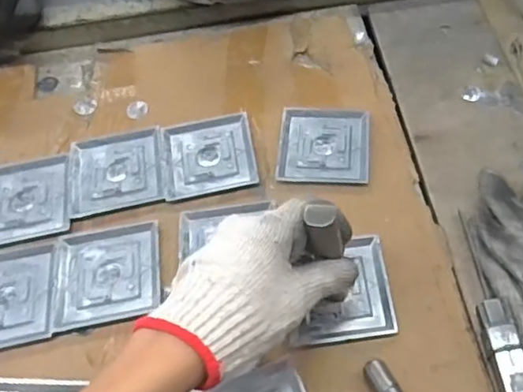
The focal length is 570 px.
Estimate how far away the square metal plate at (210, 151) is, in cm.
57.8
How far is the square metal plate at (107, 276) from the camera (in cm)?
50.7
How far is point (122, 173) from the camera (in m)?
0.57
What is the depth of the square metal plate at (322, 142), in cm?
58.1
